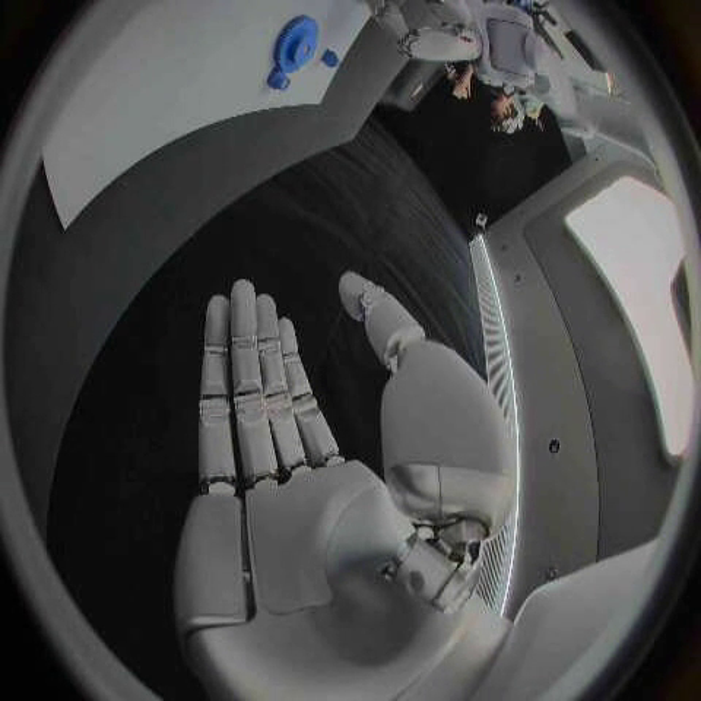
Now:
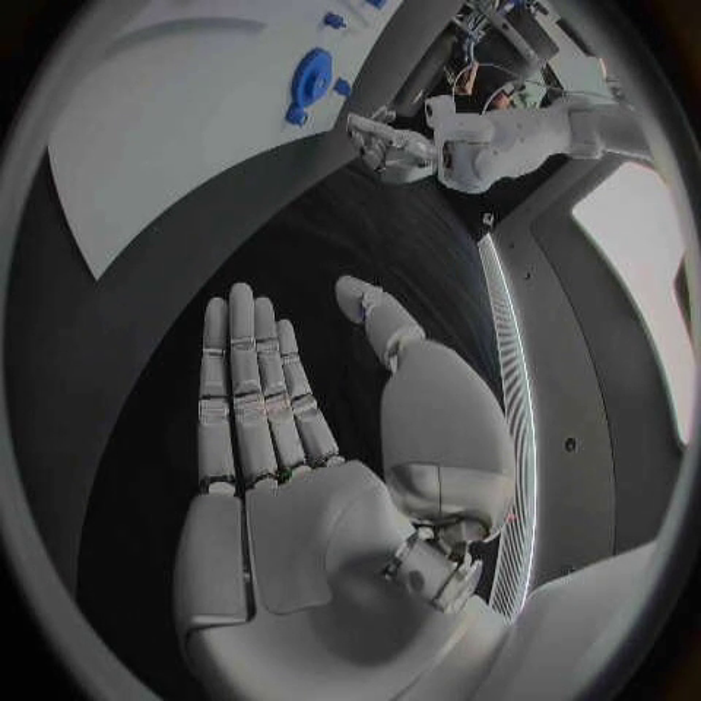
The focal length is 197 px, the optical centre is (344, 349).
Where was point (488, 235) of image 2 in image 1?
[480, 236]
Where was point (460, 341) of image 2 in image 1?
[447, 336]
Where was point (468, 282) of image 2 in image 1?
[457, 280]
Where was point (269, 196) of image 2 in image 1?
[249, 165]
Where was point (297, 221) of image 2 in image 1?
[284, 203]
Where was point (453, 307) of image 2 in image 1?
[441, 302]
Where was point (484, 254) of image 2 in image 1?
[475, 254]
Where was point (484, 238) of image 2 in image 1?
[475, 238]
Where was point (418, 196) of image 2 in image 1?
[410, 189]
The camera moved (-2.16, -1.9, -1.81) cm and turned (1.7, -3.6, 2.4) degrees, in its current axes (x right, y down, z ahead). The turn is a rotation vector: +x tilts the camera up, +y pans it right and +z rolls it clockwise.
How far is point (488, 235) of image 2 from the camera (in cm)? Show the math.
In image 1: (480, 236)
Lens distortion: too large to triangulate
Depth ≈ 245.6 cm
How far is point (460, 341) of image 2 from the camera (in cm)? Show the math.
In image 1: (447, 336)
Lens distortion: too large to triangulate
Depth ≈ 110.9 cm
